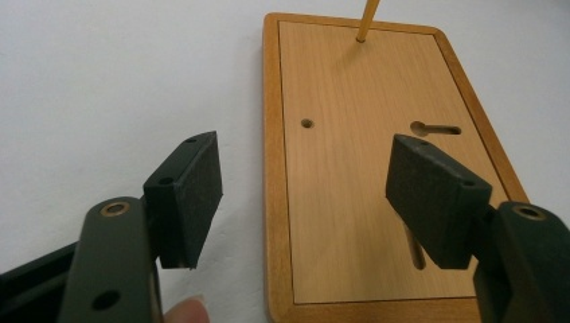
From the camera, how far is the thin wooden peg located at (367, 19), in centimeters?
About 17 centimeters.
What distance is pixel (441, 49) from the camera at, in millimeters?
It's about 182 millimeters away.
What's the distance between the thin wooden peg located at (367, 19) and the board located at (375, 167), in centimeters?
It comes to 9 centimeters.
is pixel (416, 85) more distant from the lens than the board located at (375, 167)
yes
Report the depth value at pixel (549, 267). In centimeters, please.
5 centimeters, roughly.
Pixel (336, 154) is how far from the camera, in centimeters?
13 centimeters, roughly.
